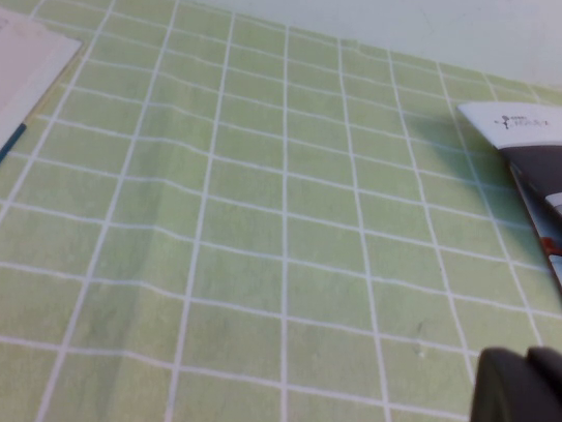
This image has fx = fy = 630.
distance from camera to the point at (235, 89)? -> about 18.7 inches
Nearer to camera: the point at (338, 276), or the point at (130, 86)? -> the point at (338, 276)
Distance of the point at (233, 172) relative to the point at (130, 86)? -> about 4.0 inches
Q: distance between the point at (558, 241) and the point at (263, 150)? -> about 8.3 inches
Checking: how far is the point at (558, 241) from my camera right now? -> about 17.2 inches
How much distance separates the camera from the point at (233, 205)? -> about 15.0 inches
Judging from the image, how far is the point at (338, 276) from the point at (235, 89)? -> about 7.2 inches
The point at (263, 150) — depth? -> about 16.9 inches
